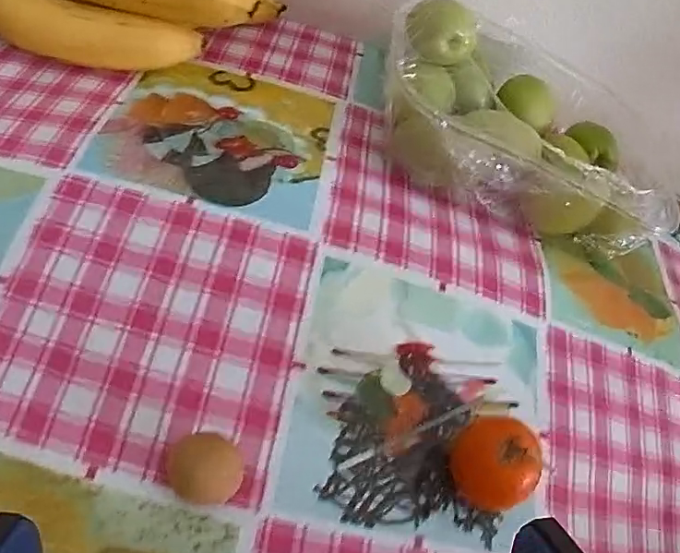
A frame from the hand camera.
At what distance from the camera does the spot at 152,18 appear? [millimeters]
284 mm

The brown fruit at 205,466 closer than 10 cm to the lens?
no

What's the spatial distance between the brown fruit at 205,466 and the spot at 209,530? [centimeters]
2.7 cm

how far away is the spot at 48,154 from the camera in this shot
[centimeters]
24.3 cm

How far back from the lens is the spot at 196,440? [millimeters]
173 mm

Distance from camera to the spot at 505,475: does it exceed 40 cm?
no

